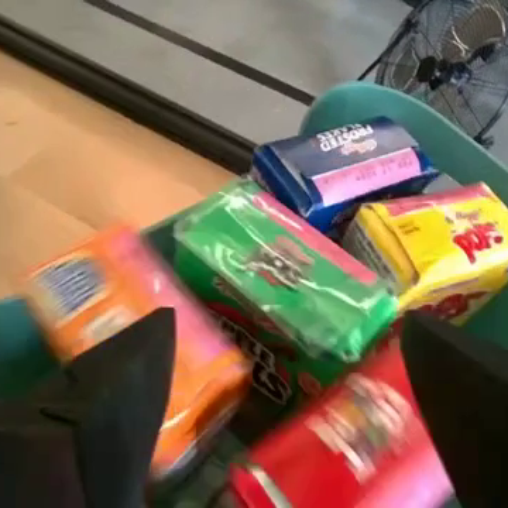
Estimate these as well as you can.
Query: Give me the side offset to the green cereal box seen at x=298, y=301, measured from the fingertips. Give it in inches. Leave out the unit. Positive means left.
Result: -0.2
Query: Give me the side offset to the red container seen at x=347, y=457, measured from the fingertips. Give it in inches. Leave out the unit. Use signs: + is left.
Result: -0.7
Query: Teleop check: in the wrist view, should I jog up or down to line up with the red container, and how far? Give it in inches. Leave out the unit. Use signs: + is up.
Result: -1.8
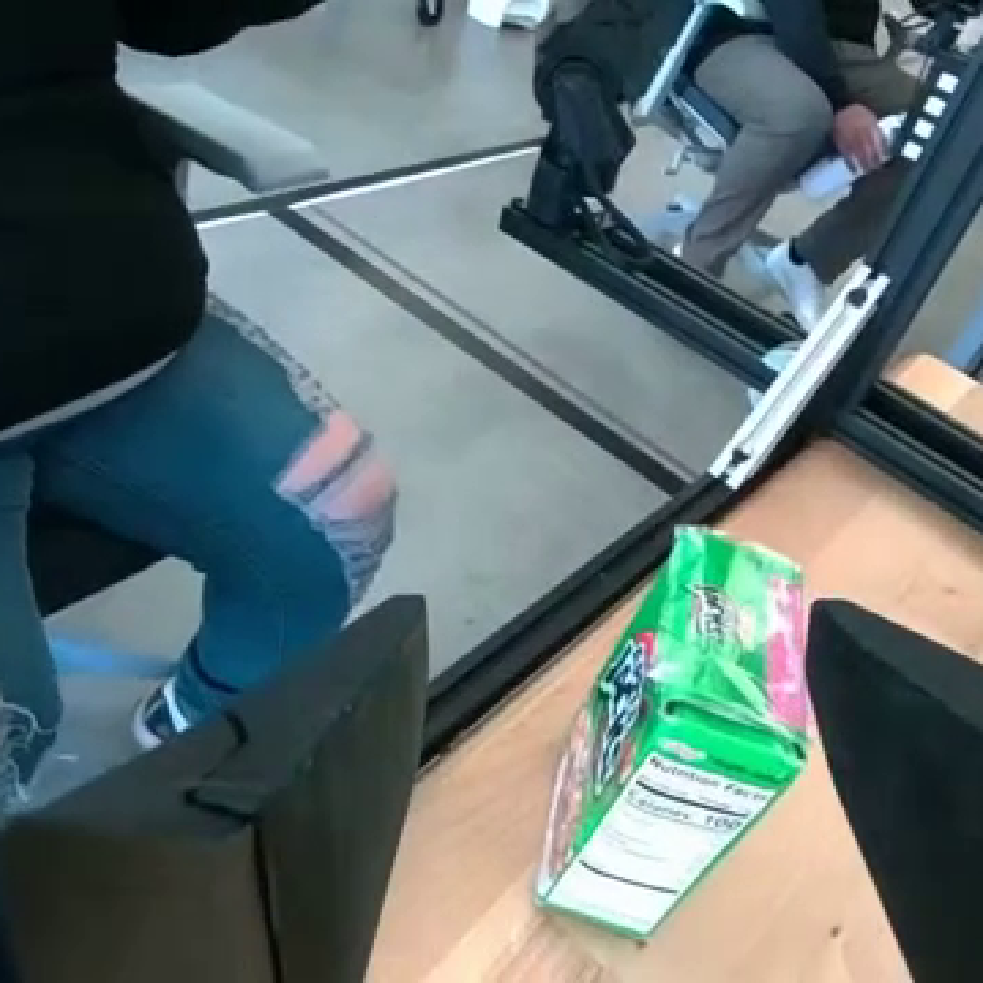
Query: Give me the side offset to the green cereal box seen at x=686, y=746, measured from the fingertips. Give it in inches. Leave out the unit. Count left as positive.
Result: -1.0
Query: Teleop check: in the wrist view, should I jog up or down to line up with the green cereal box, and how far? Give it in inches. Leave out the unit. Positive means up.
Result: -3.4
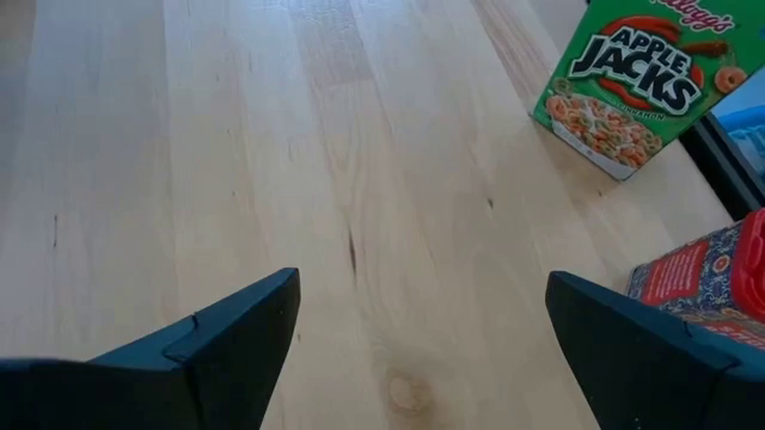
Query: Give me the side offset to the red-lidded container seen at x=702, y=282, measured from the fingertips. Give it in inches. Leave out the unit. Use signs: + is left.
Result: -4.7
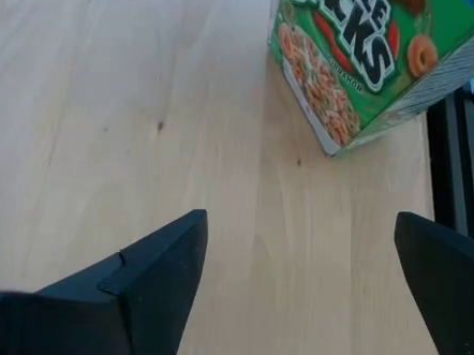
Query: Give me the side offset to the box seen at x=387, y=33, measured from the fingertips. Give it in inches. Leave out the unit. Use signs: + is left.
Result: -1.0
